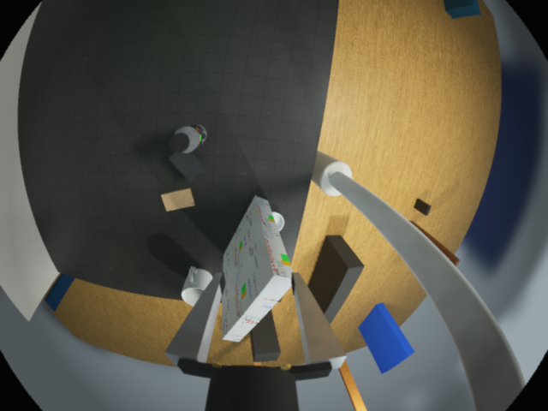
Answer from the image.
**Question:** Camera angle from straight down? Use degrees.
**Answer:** 28

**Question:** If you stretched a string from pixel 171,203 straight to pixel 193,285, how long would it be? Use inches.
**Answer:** 8.8

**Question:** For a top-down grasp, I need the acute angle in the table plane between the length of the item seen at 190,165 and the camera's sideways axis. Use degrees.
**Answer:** 53

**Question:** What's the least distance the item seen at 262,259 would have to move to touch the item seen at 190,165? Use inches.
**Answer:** 5.3

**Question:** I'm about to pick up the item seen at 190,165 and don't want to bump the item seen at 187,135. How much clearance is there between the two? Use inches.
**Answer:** 0.4

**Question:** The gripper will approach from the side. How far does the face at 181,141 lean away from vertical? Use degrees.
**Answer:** 89

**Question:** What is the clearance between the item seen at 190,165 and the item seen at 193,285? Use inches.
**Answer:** 9.4

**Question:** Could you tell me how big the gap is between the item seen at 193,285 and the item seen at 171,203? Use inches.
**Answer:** 6.5

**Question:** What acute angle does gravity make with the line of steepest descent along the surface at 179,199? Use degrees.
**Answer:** 90

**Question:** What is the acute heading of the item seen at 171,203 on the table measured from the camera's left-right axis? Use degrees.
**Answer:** 7

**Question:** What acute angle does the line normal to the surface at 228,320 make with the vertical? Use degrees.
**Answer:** 90

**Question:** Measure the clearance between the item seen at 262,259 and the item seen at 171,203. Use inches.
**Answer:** 4.8

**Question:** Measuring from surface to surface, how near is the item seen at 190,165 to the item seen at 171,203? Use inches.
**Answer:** 0.9

